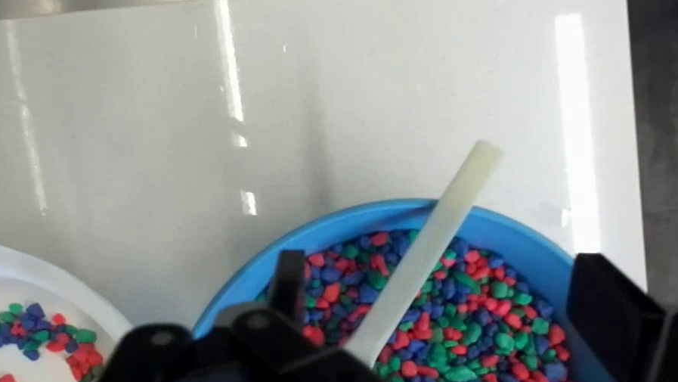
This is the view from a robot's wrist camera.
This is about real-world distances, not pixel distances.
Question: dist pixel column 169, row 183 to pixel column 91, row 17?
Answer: I'd say 8 centimetres.

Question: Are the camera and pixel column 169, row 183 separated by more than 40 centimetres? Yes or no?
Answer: no

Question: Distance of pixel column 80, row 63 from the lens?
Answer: Maybe 24 centimetres.

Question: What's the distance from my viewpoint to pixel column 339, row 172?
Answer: That's 25 centimetres.

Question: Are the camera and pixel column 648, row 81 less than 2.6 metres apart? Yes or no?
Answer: yes

